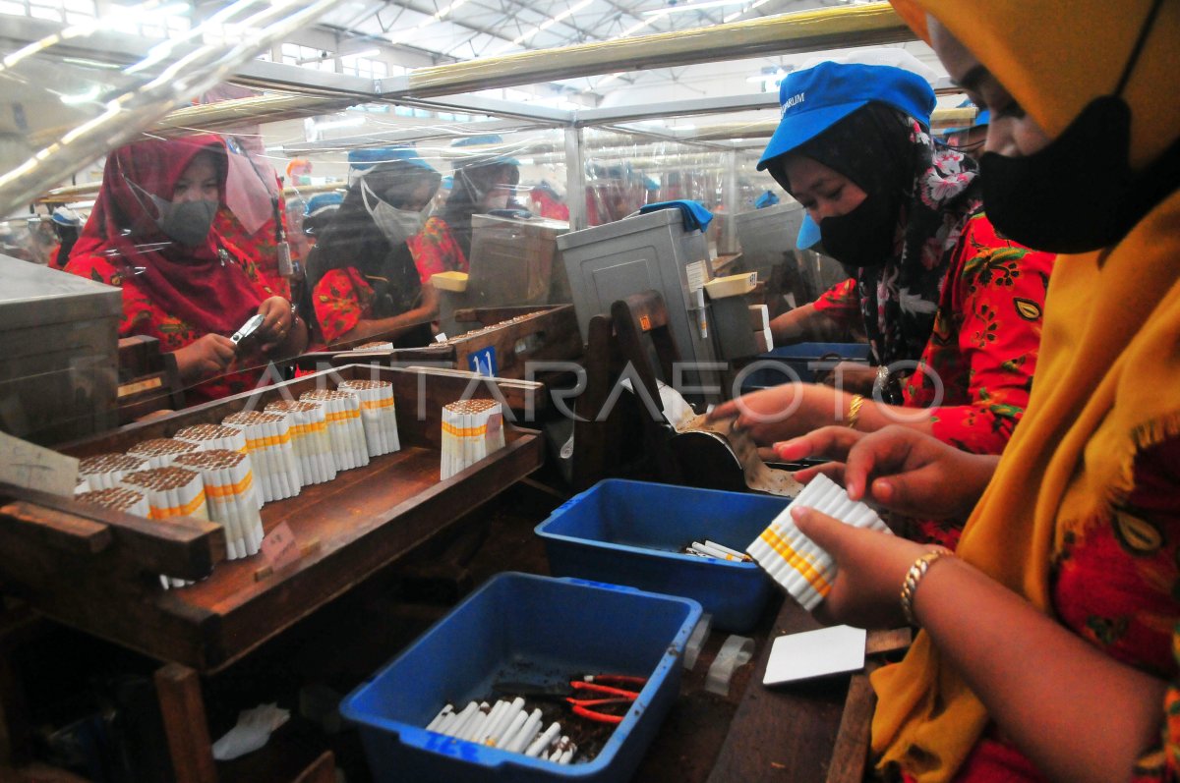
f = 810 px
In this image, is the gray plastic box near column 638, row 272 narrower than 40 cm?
Yes
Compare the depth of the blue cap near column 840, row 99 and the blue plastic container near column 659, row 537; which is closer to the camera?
The blue cap
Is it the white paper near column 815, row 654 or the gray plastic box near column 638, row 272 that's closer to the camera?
The white paper
